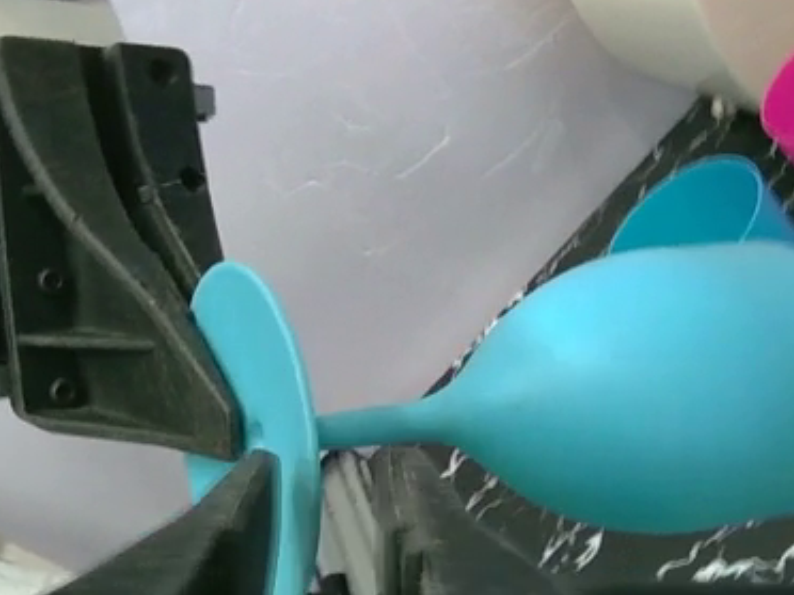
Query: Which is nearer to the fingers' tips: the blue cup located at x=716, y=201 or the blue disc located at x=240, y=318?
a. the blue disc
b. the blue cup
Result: a
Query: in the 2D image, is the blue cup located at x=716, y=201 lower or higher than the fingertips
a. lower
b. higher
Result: b
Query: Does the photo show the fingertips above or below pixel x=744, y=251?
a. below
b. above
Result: a
